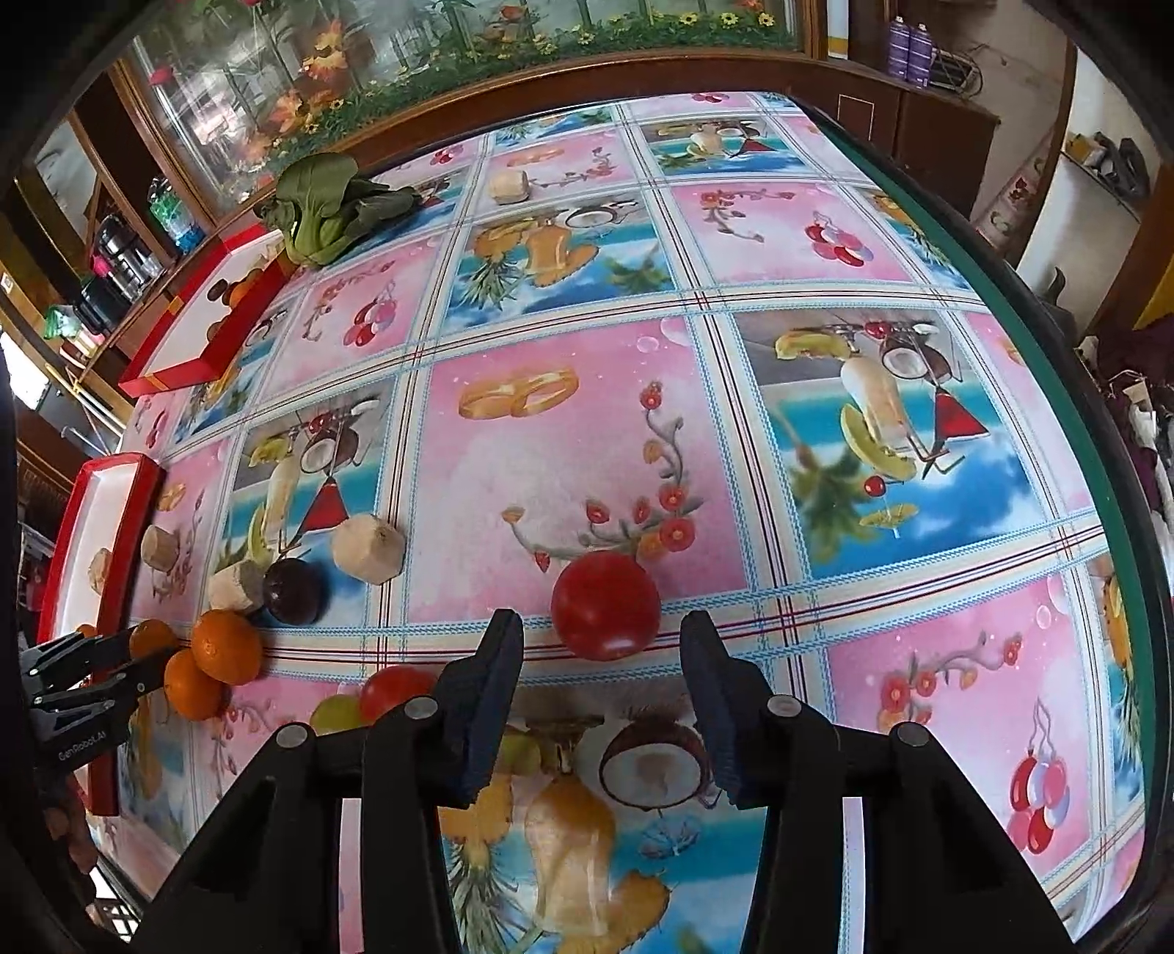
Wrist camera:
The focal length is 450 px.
Sweeping your eyes across this photo in one direction, from which side, right or left, should you start so that the orange near <226, 643> is seen before the shiny red tomato near <605, 601>?
Left.
The green fruit near <336, 713> never gets reached by a sideways scan starting at the image centre if the scan goes which way, left or right?
Right.
If the orange near <226, 643> and the shiny red tomato near <605, 601> were packed into a tray keeping their left-to-right order from the photo, which end would the shiny red tomato near <605, 601> go in, right or left?
Right.
